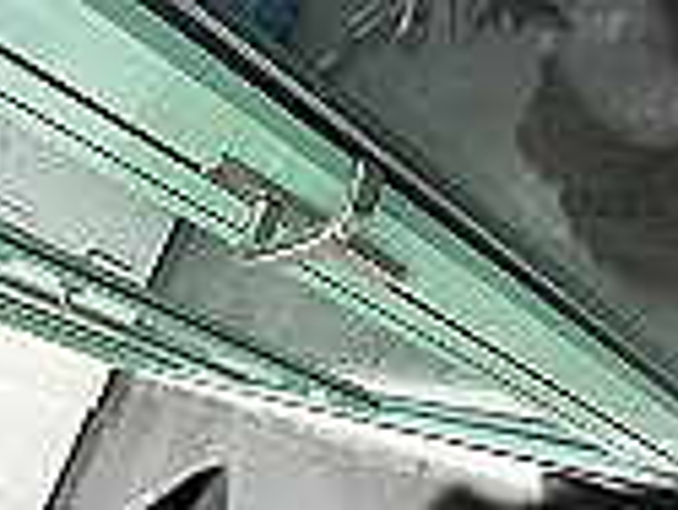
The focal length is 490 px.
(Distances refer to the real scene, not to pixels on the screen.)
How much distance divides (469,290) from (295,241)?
7.25 inches

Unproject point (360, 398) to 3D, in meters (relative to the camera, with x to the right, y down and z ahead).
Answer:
(0.066, 0.444, 1.516)

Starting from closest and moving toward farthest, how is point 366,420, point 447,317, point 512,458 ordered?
1. point 447,317
2. point 512,458
3. point 366,420

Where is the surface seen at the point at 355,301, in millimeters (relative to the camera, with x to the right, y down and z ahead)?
(17, 50, 534)

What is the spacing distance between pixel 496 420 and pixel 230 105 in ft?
3.792

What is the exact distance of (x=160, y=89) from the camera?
305 mm

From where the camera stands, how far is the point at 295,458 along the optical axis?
1.847 meters

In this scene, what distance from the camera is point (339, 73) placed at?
297mm

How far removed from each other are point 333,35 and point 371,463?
150.1 centimetres

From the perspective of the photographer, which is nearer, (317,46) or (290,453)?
(317,46)

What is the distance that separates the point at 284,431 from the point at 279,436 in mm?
42

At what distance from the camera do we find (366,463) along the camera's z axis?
5.140 feet

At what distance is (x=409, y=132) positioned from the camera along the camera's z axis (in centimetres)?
32.5

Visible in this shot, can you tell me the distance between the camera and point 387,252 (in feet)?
1.314

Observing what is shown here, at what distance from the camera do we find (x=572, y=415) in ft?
2.421

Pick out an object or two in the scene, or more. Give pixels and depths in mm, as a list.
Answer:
- lever handle (317, 246): 297 mm

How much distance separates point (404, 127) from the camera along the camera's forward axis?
0.321 m

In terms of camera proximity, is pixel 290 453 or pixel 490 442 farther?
pixel 290 453
